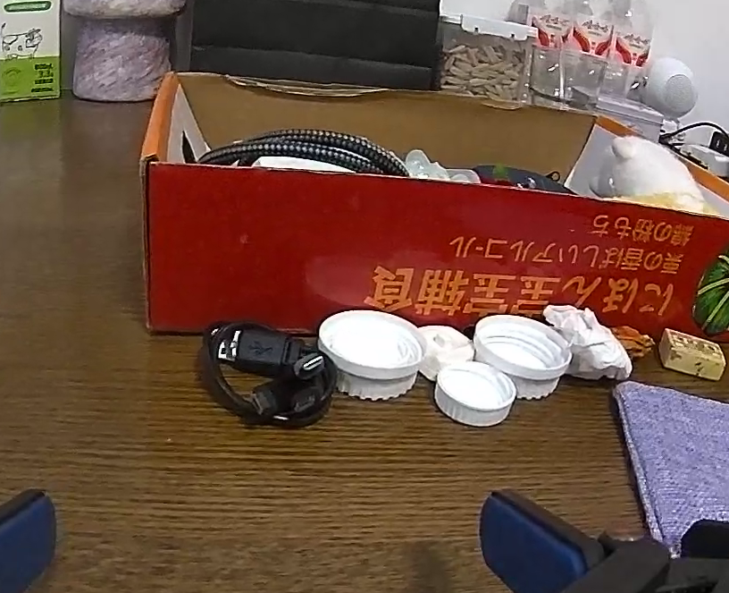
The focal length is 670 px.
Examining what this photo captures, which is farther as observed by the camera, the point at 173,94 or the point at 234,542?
the point at 173,94

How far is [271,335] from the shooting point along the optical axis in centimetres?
24.7

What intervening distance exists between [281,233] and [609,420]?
14.8cm

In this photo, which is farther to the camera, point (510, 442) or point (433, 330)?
point (433, 330)

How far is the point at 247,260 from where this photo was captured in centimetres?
25.0

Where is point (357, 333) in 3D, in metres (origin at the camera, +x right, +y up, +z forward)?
(-0.002, -0.014, 0.251)

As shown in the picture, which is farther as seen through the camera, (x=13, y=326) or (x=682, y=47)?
(x=682, y=47)

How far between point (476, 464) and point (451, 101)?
0.32 meters

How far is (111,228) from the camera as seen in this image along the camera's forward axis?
35.4 centimetres

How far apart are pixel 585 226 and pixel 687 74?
0.66 metres

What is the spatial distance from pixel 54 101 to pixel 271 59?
238 millimetres

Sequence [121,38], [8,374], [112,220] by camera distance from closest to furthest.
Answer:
1. [8,374]
2. [112,220]
3. [121,38]

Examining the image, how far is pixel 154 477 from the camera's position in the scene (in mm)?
190

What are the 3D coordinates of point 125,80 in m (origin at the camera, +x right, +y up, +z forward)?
(-0.245, 0.231, 0.648)

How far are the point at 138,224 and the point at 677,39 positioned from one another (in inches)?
31.20

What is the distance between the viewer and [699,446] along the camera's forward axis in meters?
0.24

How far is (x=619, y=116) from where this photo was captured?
716 millimetres

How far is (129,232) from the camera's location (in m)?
0.35

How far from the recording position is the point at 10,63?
61.9cm

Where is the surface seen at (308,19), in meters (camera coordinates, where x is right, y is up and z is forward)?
(-0.051, 0.286, 0.647)

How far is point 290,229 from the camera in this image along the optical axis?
24.6 cm

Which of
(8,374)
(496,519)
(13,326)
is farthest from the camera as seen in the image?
(13,326)

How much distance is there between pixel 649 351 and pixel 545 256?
0.274 feet
